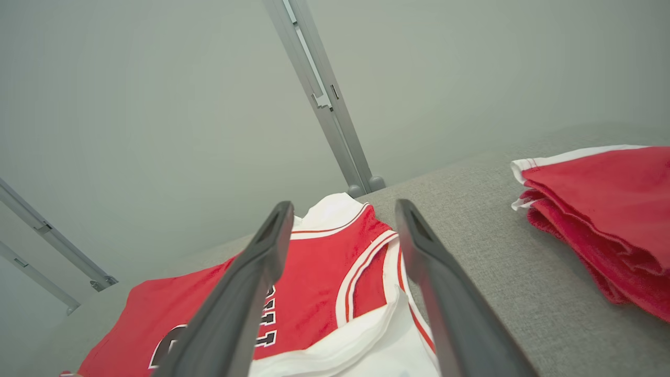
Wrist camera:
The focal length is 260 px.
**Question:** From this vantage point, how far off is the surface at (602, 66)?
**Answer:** It's about 55.2cm away.

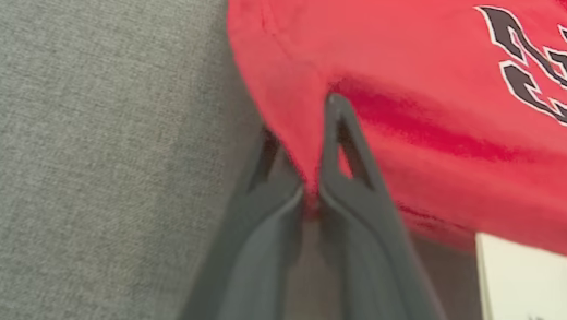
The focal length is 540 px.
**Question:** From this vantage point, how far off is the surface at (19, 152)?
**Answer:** It's about 16.0cm away.

